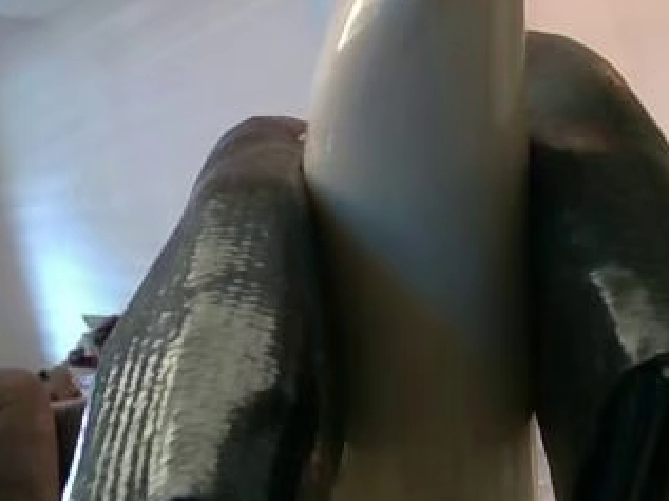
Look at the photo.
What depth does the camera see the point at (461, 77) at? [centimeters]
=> about 6.7 cm
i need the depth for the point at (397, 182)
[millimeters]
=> about 70 mm
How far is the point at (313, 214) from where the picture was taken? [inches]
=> about 2.8 in
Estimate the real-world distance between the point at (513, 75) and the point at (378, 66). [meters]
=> about 0.011 m
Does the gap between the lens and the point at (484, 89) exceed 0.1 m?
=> no
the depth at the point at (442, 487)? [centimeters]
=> about 8.2 cm
